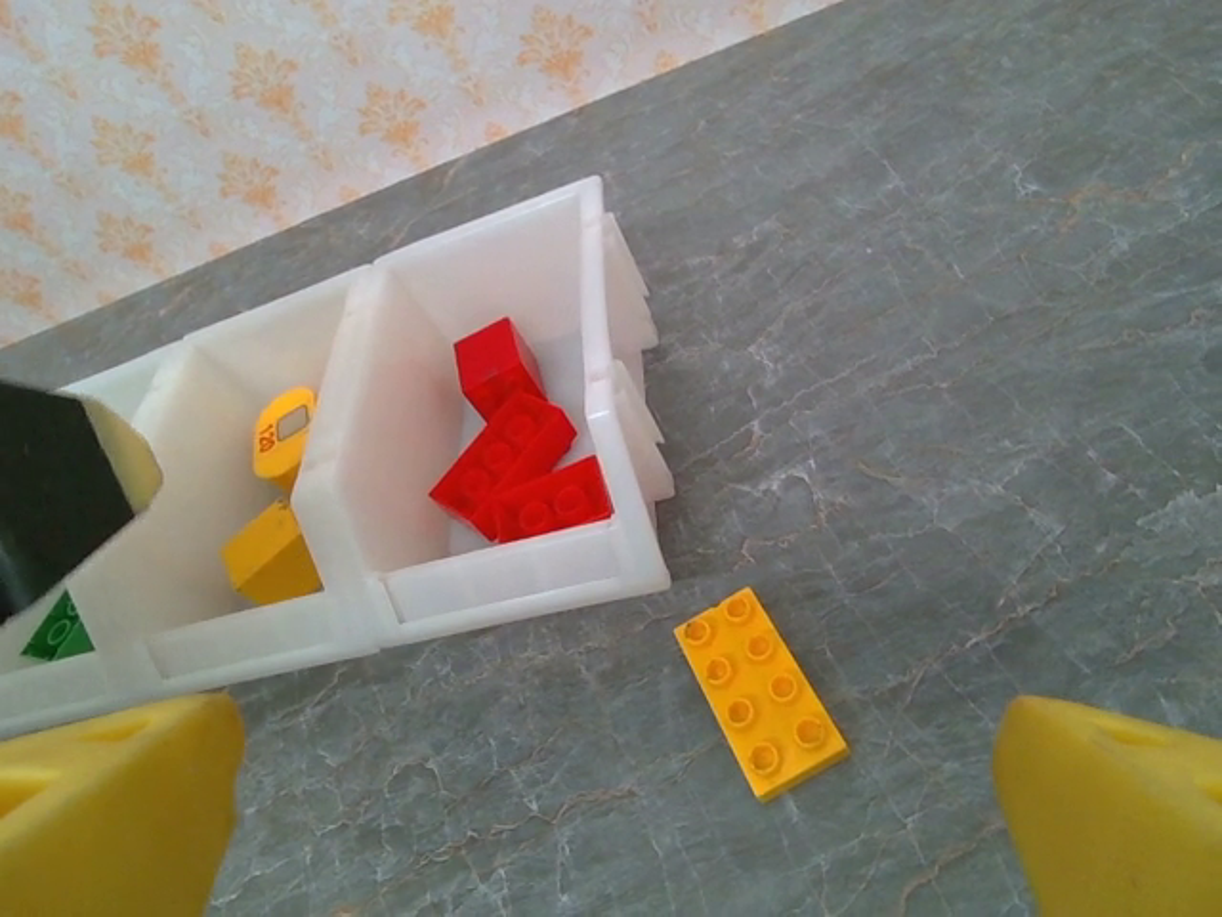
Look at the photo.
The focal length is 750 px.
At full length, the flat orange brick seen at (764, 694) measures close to 63 mm.
